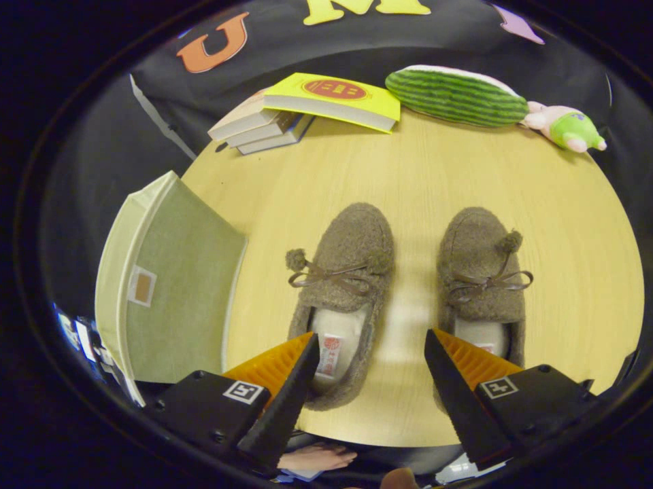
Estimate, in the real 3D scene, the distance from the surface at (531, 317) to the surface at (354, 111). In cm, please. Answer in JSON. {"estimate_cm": 45.8}
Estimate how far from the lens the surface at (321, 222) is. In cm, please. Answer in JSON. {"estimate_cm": 31.8}
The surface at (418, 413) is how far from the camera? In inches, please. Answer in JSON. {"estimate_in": 6.1}
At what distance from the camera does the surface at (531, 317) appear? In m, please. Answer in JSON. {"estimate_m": 0.152}
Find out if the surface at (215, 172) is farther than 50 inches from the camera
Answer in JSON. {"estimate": false}
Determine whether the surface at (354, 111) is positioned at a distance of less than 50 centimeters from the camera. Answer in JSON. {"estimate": true}
